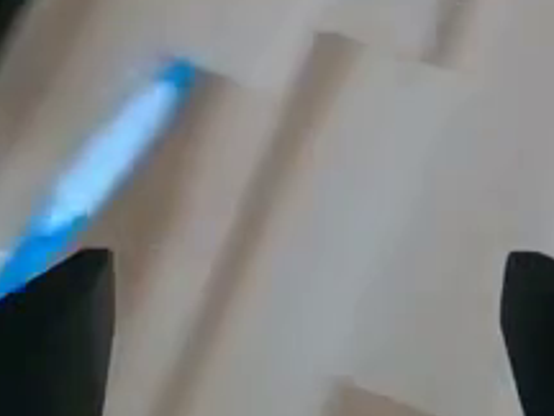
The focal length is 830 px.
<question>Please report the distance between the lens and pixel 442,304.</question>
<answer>Depth: 0.238 m.</answer>
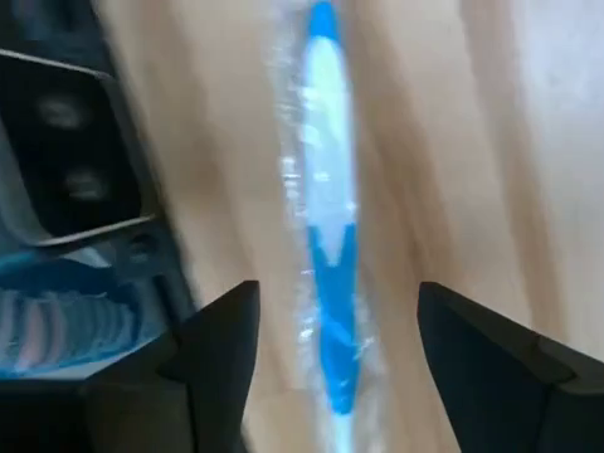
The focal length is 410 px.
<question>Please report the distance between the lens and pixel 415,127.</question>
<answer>Depth: 0.110 m.</answer>
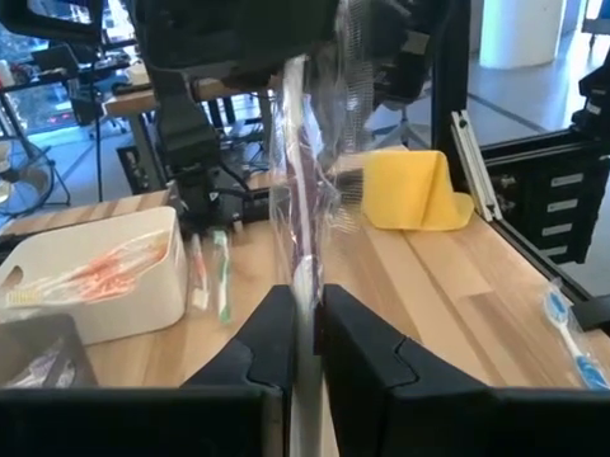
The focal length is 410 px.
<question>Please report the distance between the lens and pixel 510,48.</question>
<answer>Depth: 3.953 m.</answer>
